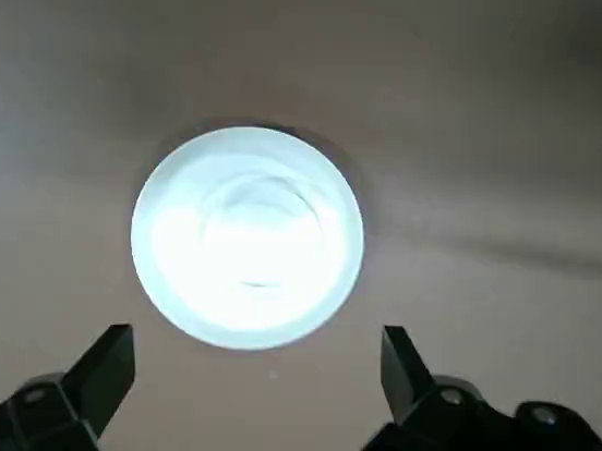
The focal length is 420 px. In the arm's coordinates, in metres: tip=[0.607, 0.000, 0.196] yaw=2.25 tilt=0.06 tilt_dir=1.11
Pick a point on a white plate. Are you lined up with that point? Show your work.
White plate: pixel (248, 232)
Spot straight below the gripper: (269, 213)
Offset right in the picture ≈ -0.019 m
Offset up in the picture ≈ -0.016 m
Picture right, in the arm's axes = (cos(yaw), sin(yaw)) = (cos(2.25), sin(2.25)) = (-0.628, 0.778)
Picture up, in the arm's axes = (-sin(yaw), cos(yaw)) = (-0.778, -0.628)
Move = offset right × picture right + offset up × picture up = -0.019 × (-0.628, 0.778) + (-0.016) × (-0.778, -0.628) = (0.024, -0.005) m
Target = tip + move = (0.607, 0.000) + (0.024, -0.005) = (0.631, -0.005) m
Distance to move = √(0.024² + (-0.005)²) = 0.025 m
Lined up (within 0.02 m)? 0.025 ≥ 0.02, so no
